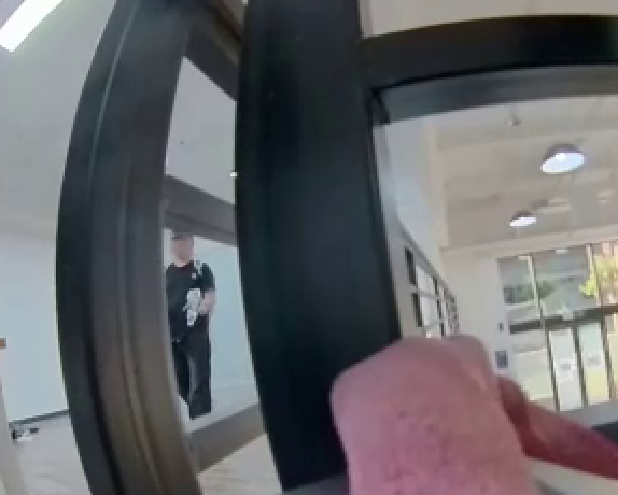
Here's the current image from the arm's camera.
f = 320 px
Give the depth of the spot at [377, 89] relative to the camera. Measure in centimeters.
It's roughly 13 centimeters from the lens.
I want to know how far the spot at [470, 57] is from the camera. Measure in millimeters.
116 millimeters, roughly.
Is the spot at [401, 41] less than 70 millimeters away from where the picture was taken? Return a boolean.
false
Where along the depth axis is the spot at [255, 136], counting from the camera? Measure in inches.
It's 6 inches away.
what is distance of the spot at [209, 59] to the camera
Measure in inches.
I'd say 13 inches.
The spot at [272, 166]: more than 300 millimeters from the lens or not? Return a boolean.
false
